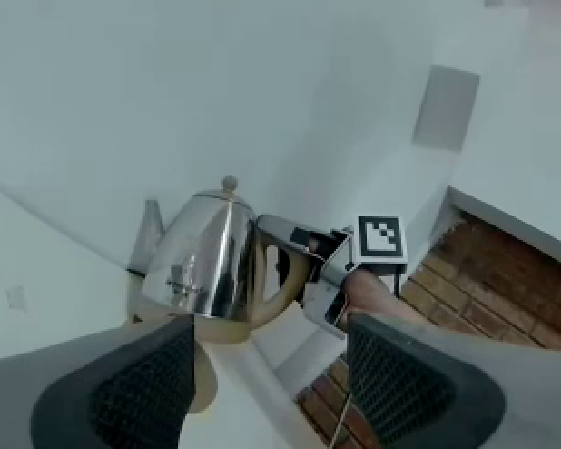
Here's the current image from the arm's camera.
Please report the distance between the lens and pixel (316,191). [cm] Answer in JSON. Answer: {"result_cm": 60}
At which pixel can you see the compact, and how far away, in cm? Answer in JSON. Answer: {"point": null, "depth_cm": null}
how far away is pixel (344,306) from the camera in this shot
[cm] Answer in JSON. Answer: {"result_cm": 33}
